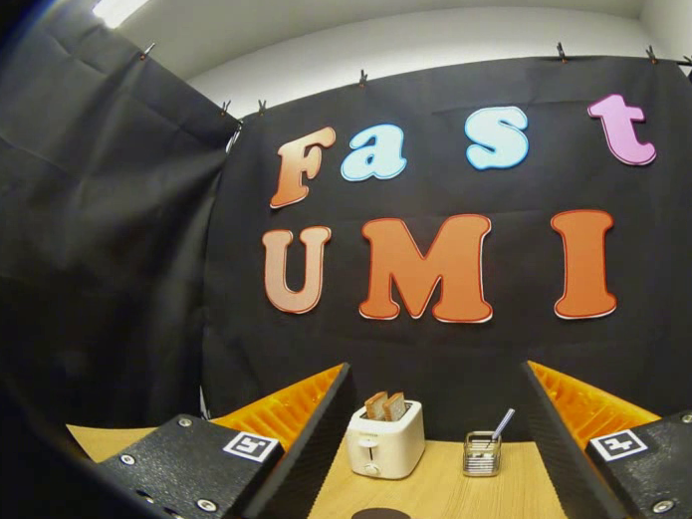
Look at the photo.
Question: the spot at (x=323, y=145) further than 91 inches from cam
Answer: no

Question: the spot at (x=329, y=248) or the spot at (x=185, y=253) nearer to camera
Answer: The closer one is the spot at (x=329, y=248).

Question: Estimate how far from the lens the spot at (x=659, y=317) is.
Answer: About 17.9 inches.

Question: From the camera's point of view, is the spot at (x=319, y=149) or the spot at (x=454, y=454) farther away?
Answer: That's the spot at (x=319, y=149).

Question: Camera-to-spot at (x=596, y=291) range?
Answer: Somewhere near 21.6 inches.

